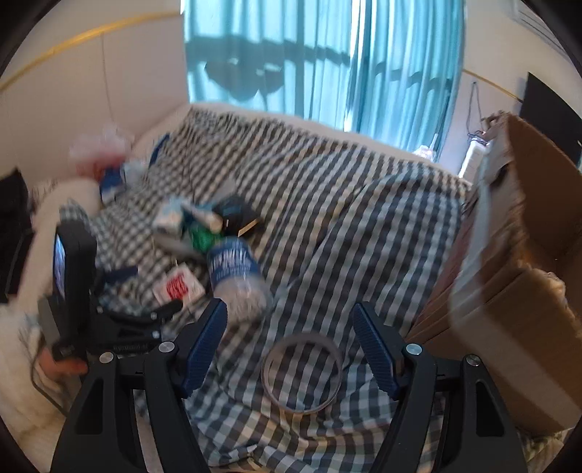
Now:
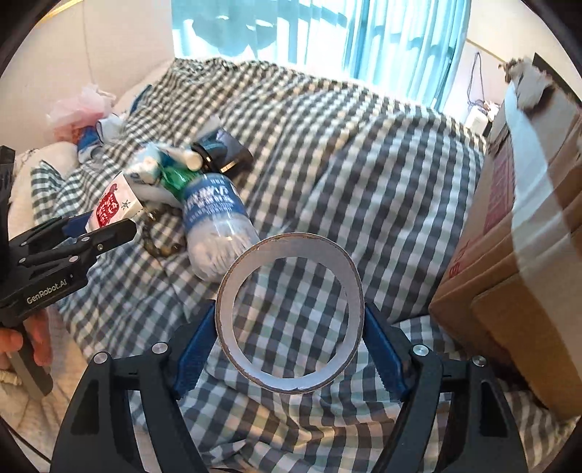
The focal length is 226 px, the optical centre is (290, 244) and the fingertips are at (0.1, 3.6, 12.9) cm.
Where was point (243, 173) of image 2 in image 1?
[257, 234]
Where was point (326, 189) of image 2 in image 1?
[325, 252]
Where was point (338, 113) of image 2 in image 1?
[337, 179]
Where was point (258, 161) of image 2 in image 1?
[269, 223]
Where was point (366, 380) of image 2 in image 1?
[352, 402]
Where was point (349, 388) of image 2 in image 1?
[339, 408]
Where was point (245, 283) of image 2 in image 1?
[259, 327]
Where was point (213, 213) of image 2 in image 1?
[234, 275]
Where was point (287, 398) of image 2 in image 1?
[290, 416]
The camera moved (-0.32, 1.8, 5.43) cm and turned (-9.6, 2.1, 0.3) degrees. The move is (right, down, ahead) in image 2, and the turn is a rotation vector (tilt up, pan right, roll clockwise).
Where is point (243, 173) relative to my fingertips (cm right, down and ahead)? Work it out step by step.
In image 1: (257, 234)
Lens distortion: too large to triangulate
Depth by eye ≈ 25.3 cm
Right of the camera ≈ -5.5 cm
Down from the camera ≈ -8.4 cm
From the fingertips = (right, down, depth) - fingertips = (-5.5, -8.4, 25.3) - (0.1, 3.6, 12.9) = (-5.6, -12.0, 12.4) cm
Between the fingers? no
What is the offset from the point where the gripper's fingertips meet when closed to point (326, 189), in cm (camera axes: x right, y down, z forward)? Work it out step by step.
In image 1: (325, 252)
Lens distortion: too large to triangulate
Depth by eye ≈ 19.6 cm
Right of the camera ≈ 3.2 cm
Down from the camera ≈ -4.9 cm
From the fingertips = (right, down, depth) - fingertips = (3.2, -4.9, 19.6) - (0.1, 3.6, 12.9) = (3.1, -8.5, 6.7) cm
Between the fingers? no
